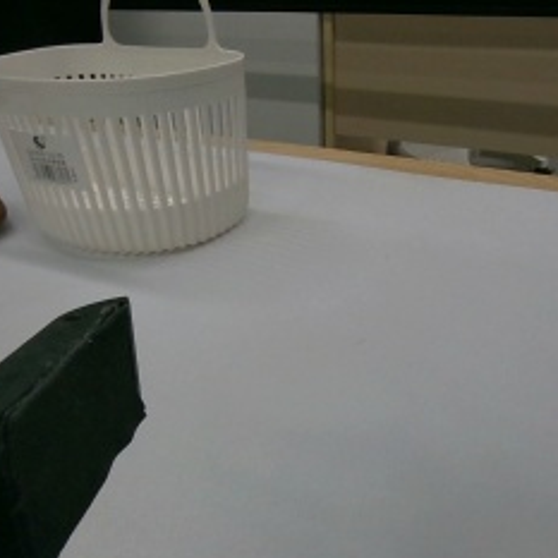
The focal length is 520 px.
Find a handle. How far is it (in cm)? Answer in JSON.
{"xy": [108, 39], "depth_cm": 35.7}
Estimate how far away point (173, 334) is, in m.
0.243
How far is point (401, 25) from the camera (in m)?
1.301
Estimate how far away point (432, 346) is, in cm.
23.1
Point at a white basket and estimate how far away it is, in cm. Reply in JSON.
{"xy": [118, 116], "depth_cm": 26.0}
